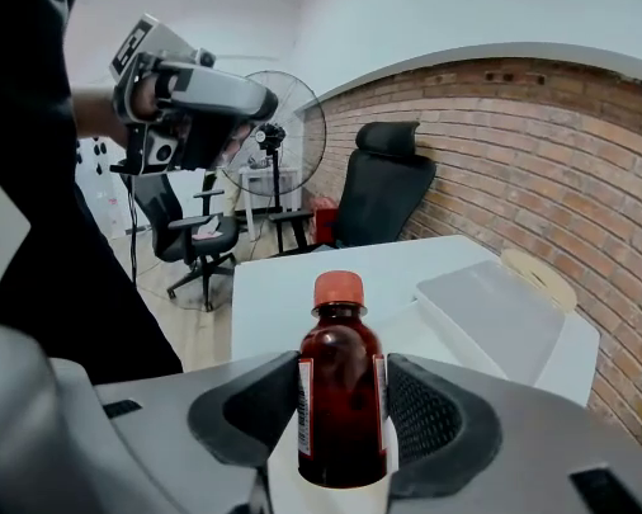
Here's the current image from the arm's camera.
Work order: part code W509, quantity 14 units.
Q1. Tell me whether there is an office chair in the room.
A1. Yes, there is an office chair in the room.

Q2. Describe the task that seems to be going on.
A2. A gripper seems to be picking up or moving a bottle at a white table.

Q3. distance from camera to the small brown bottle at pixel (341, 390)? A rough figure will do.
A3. 9 cm

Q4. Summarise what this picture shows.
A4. A gripper holds a dark brown bottle with a red-orange cap near a white table, with a person holding a handheld device, black office chairs, a fan and a brick wall behind.

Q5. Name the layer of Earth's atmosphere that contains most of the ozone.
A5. The stratosphere

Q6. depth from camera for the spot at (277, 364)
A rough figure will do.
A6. 9 cm

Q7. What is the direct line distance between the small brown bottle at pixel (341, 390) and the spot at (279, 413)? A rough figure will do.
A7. 4 cm

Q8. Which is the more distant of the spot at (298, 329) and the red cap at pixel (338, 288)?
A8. The spot at (298, 329)

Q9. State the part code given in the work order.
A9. The part code is W509.

